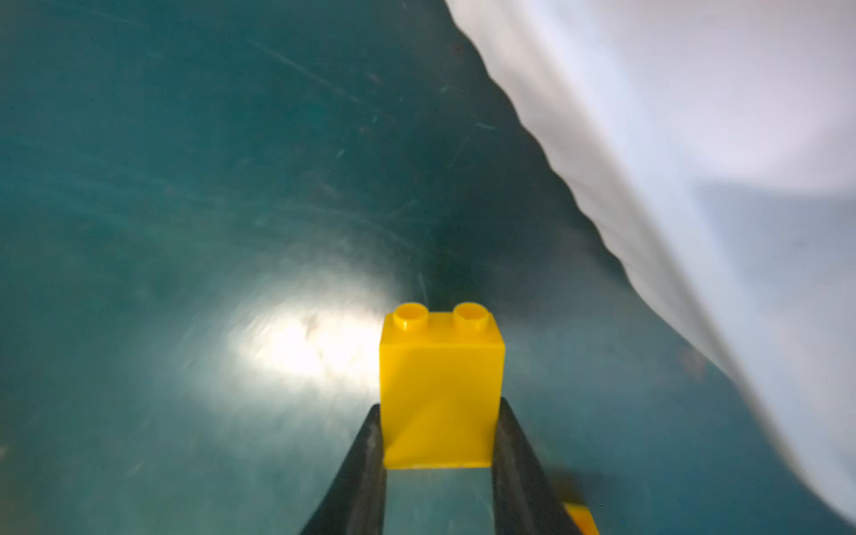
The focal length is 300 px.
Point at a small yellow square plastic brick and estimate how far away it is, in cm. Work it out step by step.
Location: (441, 350)
Opposite edges: (380, 386), (501, 386)
Size in pixels = 501 − 380 = 121 px
Actual size ≈ 3.2 cm
Distance from the camera = focal length × actual size / size in pixels = 300 × 3.2 / 121 = 7.9 cm
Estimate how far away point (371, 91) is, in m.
0.093
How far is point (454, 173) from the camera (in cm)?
10.0
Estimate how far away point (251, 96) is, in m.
0.093
